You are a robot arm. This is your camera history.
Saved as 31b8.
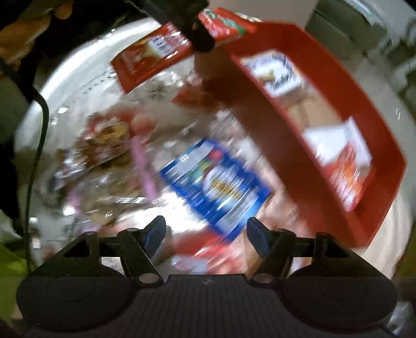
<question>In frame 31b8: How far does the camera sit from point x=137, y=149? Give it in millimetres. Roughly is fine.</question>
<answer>189 millimetres</answer>
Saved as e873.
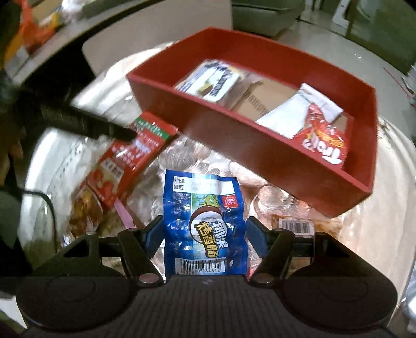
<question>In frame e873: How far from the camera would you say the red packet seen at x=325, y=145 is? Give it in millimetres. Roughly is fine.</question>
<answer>180 millimetres</answer>
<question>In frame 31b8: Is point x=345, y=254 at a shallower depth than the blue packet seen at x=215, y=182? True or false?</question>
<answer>true</answer>
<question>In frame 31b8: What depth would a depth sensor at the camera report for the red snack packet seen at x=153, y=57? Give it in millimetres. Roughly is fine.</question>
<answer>134 millimetres</answer>
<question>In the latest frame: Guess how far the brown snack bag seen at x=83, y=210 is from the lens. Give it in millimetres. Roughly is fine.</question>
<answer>188 millimetres</answer>
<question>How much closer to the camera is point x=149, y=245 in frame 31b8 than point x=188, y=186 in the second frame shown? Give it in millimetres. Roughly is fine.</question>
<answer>44 millimetres</answer>
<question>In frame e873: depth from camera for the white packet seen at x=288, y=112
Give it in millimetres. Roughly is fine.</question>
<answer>208 millimetres</answer>
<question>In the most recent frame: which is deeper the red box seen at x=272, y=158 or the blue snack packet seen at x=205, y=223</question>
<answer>the red box</answer>
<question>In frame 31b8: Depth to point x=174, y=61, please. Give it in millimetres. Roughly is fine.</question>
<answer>133 millimetres</answer>
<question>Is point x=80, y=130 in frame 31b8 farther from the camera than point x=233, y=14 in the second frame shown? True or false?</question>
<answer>false</answer>
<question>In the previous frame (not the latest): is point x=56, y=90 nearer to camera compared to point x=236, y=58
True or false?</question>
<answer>false</answer>
